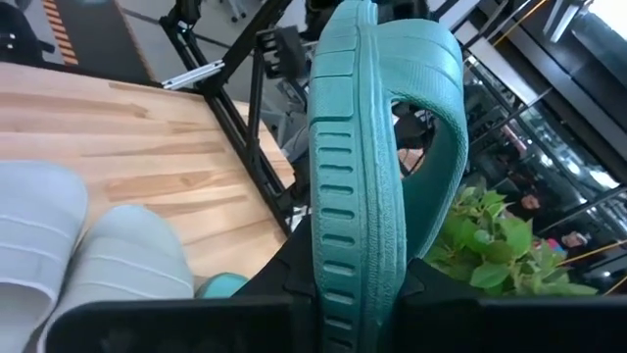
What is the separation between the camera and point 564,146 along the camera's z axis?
3825mm

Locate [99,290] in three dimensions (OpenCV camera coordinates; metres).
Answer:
(-0.146, 0.080, 0.217)

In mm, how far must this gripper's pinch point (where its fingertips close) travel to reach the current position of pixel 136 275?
206

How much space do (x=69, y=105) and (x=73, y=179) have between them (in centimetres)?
34.5

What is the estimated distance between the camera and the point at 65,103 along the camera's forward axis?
52.7 cm

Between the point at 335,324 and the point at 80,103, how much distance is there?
64.9 centimetres

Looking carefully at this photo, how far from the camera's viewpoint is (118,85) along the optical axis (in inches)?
25.18

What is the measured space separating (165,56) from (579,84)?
14.315ft

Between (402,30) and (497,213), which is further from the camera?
(497,213)

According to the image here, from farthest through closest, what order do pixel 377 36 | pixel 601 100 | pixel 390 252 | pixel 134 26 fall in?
1. pixel 601 100
2. pixel 134 26
3. pixel 377 36
4. pixel 390 252

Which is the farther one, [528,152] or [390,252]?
[528,152]

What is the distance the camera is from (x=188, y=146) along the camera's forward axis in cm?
68.2

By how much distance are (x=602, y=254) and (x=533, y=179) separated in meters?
1.117

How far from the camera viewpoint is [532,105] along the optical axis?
3.861m

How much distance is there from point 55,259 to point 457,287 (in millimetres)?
254

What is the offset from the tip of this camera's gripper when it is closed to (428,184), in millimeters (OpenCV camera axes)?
(31, -15, 4)

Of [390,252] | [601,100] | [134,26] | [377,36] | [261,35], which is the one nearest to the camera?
[390,252]

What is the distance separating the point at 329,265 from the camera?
0.066m

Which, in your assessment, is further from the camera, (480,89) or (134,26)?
(480,89)

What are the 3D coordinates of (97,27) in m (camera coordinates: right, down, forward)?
(-1.345, -0.916, 1.985)

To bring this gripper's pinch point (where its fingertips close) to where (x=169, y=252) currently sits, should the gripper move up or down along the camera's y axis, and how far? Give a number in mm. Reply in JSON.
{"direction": "down", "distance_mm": 54}

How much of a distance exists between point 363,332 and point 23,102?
0.624 metres

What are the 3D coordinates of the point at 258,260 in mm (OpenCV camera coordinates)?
(-105, 169, 628)

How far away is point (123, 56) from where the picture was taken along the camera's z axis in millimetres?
2009

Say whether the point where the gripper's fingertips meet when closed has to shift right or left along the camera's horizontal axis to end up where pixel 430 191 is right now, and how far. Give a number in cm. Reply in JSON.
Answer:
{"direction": "right", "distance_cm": 3.2}

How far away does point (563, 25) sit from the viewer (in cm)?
324.1

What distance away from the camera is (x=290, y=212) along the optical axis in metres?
0.737
